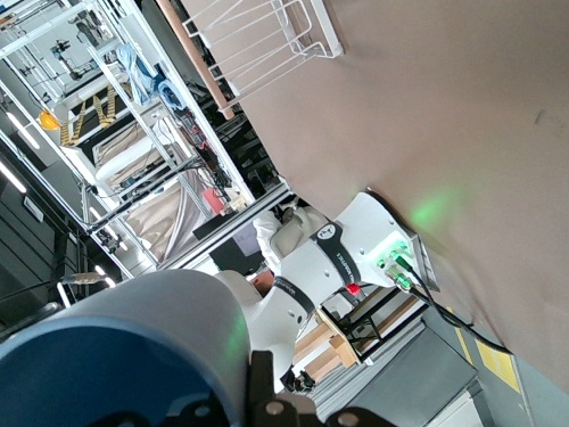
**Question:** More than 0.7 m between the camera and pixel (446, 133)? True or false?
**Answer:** False

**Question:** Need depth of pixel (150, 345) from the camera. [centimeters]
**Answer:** Approximately 20.9 cm

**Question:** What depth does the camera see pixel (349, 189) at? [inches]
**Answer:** Approximately 39.3 in

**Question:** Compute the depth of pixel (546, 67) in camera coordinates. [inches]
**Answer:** Approximately 13.9 in

